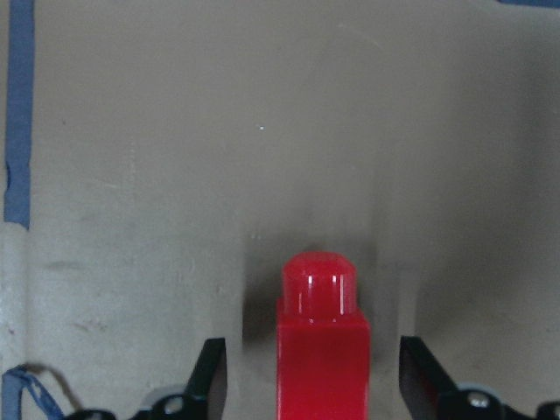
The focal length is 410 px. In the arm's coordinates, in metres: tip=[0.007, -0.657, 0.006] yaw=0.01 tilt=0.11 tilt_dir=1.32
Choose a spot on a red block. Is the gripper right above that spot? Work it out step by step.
Red block: at (324, 328)
Where the gripper would land: (311, 356)
Gap right in the image ≈ 0.002 m
Gap up in the image ≈ 0.018 m
Image right, in the arm's axes = (cos(yaw), sin(yaw)) = (cos(0.01), sin(0.01)) = (1.000, 0.010)
Image up, in the arm's axes = (-sin(yaw), cos(yaw)) = (-0.010, 1.000)
Move = gap right × image right + gap up × image up = 0.002 × (1.000, 0.010) + 0.018 × (-0.010, 1.000) = (0.002, 0.018) m
Target = tip + move = (0.007, -0.657) + (0.002, 0.018) = (0.009, -0.639) m
Distance to move = √(0.002² + 0.018²) = 0.018 m
Lined up (within 0.02 m)? 0.018 < 0.02, so yes
